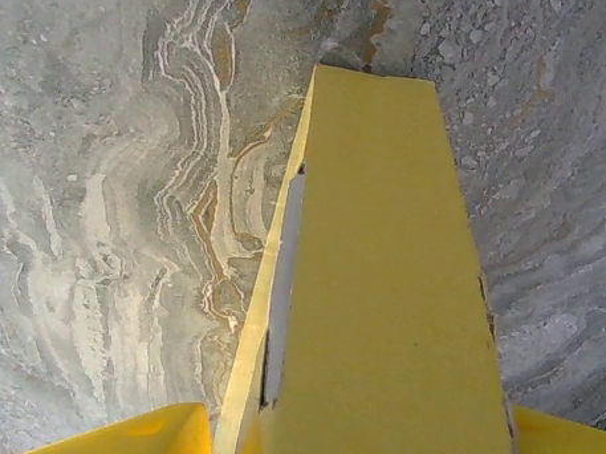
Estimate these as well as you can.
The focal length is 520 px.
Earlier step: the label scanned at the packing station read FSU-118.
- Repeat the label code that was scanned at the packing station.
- The scanned label code was FSU-118.
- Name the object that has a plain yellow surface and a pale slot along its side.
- It looks like a cardboard box.
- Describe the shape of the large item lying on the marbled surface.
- It is long and rectangular, with straight edges.
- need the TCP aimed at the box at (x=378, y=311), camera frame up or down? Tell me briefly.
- In the picture, up.
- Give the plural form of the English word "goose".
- Geese
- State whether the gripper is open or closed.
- The gripper is open.
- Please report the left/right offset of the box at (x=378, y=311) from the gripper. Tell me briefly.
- 0.7cm right, roughly.
